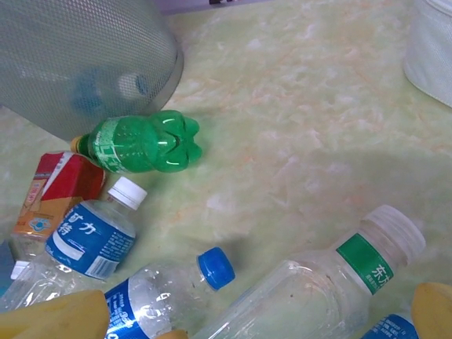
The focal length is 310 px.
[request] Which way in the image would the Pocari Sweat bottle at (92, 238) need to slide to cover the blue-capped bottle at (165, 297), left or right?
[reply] right
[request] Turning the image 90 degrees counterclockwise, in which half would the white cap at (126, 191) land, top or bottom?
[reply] bottom
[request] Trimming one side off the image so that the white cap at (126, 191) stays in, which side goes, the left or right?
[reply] right
